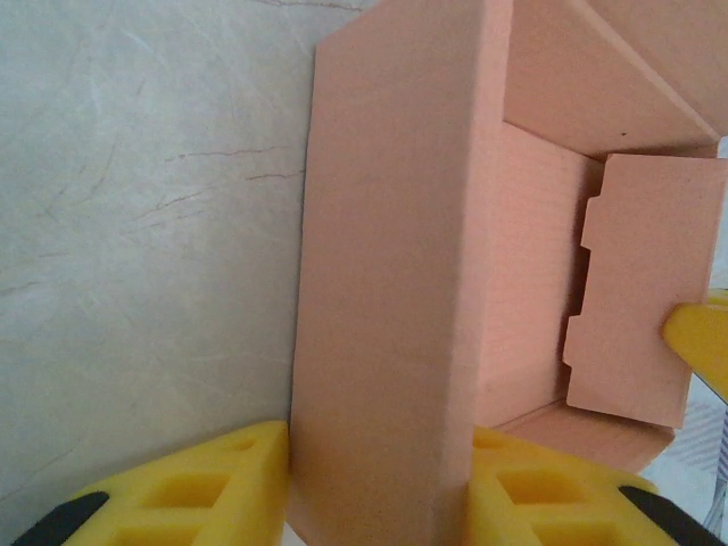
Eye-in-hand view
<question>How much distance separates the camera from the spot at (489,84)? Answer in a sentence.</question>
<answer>It's roughly 6.0 cm from the lens.</answer>
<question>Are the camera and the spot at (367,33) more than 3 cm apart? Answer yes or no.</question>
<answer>Yes.</answer>
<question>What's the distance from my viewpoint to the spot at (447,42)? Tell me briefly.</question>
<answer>6.2 cm from the camera.</answer>
